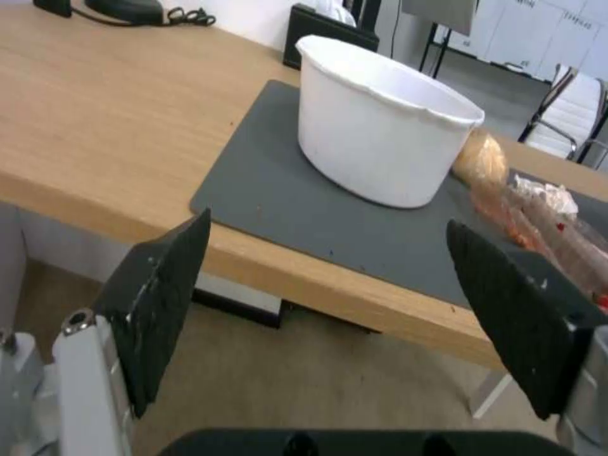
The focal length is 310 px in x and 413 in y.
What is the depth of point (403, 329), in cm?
25.9
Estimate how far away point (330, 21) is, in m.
0.680
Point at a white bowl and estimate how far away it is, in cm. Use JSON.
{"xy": [383, 128], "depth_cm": 31.1}
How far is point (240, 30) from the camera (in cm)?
81.6
